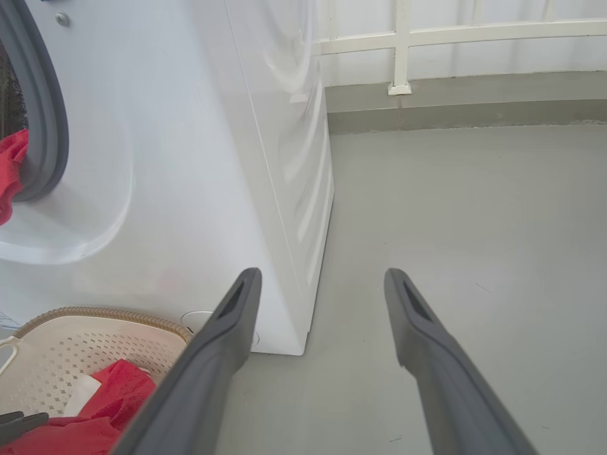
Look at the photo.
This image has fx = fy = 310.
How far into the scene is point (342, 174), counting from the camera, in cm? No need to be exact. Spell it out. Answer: seventy-seven centimetres
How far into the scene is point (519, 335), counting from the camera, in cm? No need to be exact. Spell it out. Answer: forty-two centimetres
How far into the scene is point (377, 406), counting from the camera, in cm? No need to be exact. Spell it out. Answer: thirty-nine centimetres
